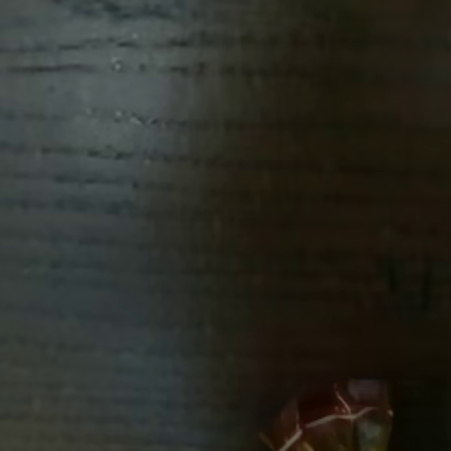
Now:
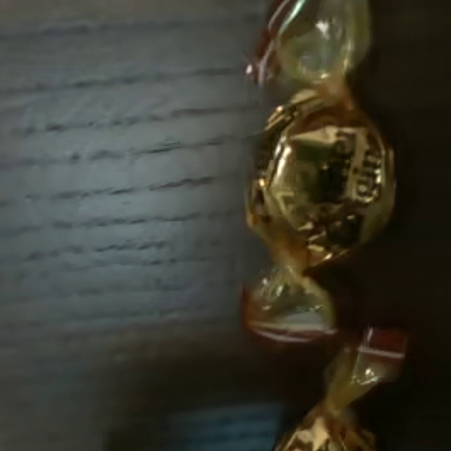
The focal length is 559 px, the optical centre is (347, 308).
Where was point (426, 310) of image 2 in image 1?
out of view
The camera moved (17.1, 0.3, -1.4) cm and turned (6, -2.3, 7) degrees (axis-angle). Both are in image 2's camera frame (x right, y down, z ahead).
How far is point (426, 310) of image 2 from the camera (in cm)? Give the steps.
Same point in image 1: out of view, so can't triangulate
Estimated depth ≈ 9.9 cm
